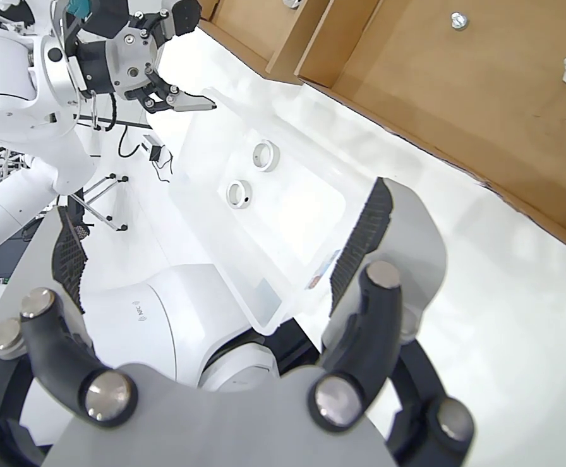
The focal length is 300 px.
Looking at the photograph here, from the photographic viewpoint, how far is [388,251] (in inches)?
3.42

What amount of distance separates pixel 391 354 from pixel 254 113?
47.3 centimetres

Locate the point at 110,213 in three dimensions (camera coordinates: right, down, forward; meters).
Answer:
(-2.073, -0.204, 3.311)

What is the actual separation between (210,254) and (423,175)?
268mm

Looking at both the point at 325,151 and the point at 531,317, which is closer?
the point at 531,317

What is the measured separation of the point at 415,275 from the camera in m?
0.09

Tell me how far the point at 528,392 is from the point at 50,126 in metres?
0.55

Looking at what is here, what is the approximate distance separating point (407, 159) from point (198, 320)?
37.3cm

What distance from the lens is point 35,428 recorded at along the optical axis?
319 millimetres

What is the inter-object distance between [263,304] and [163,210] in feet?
7.24

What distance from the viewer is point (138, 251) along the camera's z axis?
2.85 meters

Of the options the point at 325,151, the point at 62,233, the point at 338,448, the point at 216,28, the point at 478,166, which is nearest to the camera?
the point at 338,448

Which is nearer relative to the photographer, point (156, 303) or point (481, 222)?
point (481, 222)

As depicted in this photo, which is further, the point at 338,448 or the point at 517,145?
the point at 517,145

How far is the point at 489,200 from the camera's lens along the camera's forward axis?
29.6cm

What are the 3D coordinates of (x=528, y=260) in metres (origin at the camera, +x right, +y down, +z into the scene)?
(0.203, 0.022, 0.283)

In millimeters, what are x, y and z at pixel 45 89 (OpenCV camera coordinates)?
(-246, -146, 256)

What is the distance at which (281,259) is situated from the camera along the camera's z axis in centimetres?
46.7

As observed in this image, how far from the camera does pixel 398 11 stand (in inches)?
12.62

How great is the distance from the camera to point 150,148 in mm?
2466

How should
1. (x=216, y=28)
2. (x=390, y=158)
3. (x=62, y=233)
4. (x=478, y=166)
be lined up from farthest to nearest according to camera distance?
(x=216, y=28)
(x=390, y=158)
(x=478, y=166)
(x=62, y=233)

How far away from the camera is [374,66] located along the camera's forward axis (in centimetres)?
34.6
